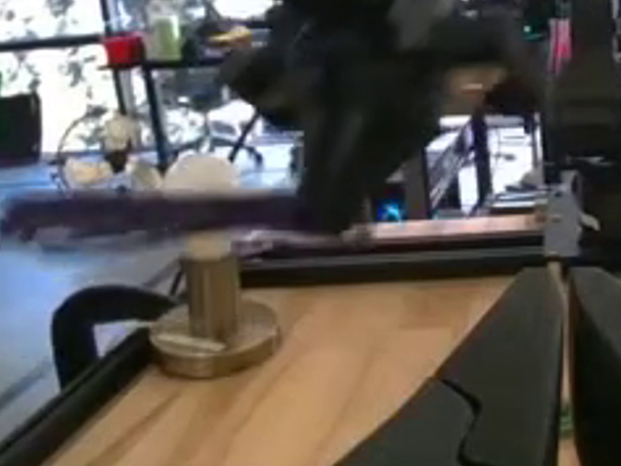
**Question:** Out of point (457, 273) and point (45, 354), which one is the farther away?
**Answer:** point (45, 354)

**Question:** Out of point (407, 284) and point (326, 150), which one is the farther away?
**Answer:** point (407, 284)

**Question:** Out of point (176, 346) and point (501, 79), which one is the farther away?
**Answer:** point (176, 346)

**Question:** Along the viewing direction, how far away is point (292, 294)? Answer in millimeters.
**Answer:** around 795 mm

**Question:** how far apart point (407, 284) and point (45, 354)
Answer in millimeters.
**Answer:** around 2622 mm

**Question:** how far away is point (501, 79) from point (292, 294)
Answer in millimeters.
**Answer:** around 454 mm

